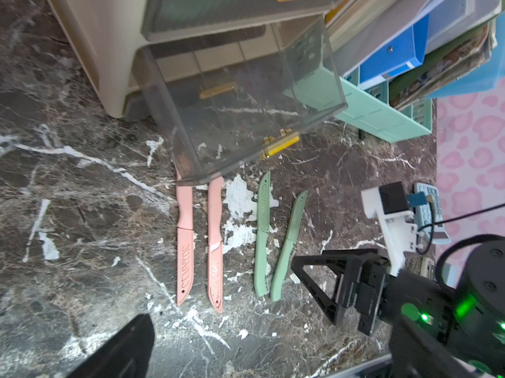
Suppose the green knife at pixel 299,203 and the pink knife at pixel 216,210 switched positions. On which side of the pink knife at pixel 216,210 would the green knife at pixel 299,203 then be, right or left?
Left
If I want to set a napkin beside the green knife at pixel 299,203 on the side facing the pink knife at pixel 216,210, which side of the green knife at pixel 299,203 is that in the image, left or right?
Left
